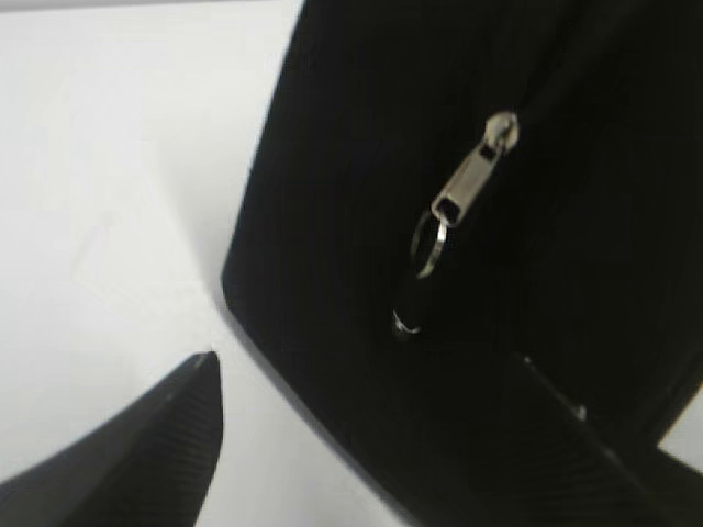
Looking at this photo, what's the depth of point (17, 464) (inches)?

6.7

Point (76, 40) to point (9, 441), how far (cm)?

27.7

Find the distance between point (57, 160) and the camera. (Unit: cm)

27.5

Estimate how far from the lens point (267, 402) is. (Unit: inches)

8.2

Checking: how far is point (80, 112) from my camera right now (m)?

0.306

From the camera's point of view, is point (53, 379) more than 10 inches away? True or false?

False.

